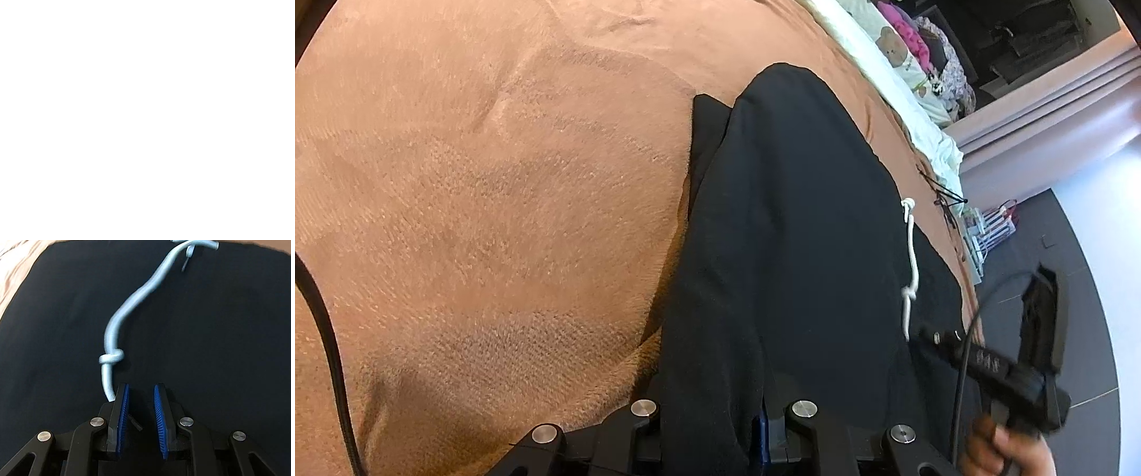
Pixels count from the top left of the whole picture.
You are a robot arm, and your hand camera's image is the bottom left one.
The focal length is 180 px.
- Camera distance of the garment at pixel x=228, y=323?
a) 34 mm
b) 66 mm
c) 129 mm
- c
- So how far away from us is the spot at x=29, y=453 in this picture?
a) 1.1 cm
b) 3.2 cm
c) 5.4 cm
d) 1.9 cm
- c
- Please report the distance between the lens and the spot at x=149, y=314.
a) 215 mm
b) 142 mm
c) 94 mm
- b
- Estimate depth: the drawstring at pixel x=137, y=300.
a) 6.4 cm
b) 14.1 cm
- b
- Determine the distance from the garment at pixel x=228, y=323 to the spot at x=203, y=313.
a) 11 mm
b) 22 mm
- b
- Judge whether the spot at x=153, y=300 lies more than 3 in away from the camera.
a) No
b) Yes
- b
